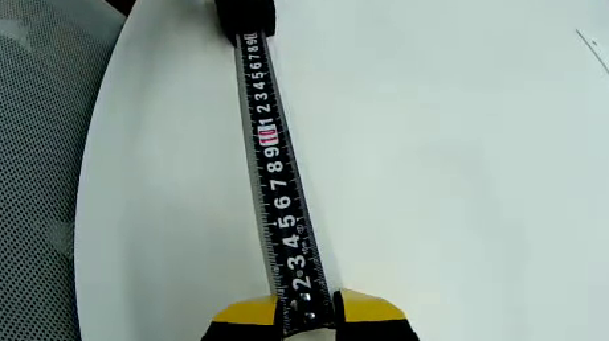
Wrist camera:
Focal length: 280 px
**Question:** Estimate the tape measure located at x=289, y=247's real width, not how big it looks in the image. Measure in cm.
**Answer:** About 2.5 centimetres

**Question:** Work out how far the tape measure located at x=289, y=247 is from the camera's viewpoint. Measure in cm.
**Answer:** About 12.9 centimetres

